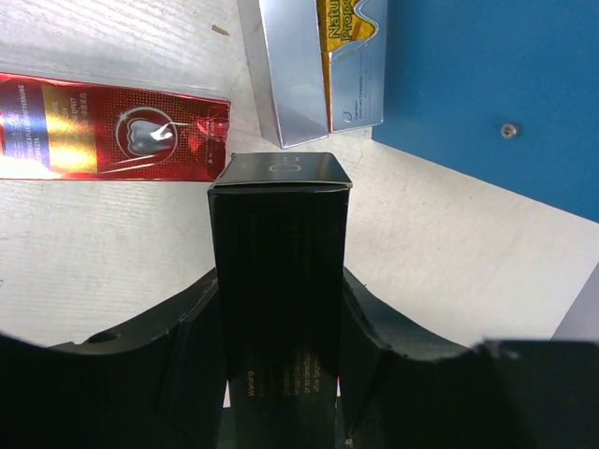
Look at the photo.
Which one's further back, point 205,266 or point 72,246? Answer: point 205,266
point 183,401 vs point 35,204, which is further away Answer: point 35,204
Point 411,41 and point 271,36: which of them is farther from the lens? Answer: point 411,41
